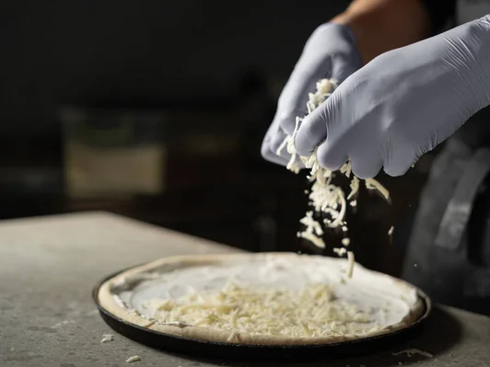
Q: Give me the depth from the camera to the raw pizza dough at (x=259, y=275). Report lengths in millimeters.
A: 1075 millimeters
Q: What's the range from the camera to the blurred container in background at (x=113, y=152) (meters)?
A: 2.075 meters
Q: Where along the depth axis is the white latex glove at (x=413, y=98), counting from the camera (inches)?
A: 34.0 inches
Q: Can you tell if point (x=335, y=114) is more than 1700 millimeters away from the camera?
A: nope
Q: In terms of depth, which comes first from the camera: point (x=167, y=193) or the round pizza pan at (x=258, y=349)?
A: the round pizza pan at (x=258, y=349)
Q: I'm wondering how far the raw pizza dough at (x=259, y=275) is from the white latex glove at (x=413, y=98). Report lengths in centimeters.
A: 30.1 centimeters
